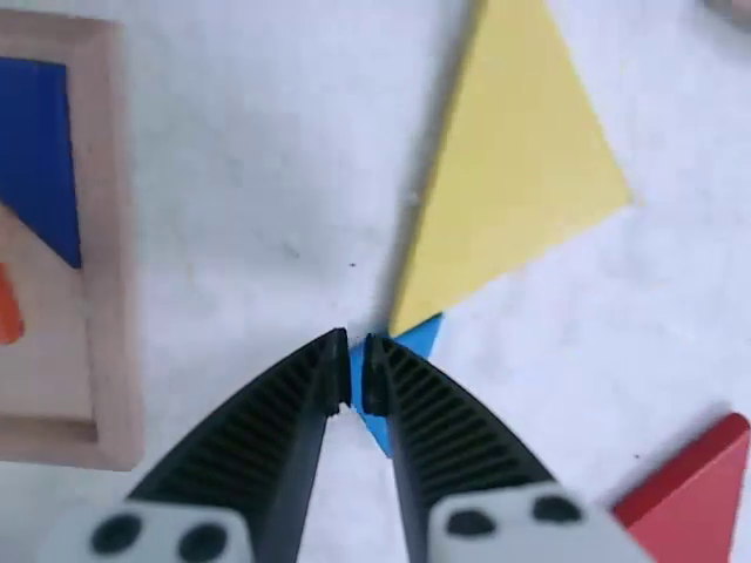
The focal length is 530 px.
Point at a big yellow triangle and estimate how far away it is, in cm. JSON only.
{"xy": [516, 176], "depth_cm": 11.9}
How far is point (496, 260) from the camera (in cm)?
12.6
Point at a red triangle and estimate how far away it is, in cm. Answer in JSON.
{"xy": [692, 494], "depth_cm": 14.7}
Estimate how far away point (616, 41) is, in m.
0.116
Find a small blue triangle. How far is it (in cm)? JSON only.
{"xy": [413, 336], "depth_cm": 13.5}
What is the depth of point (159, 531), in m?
0.070
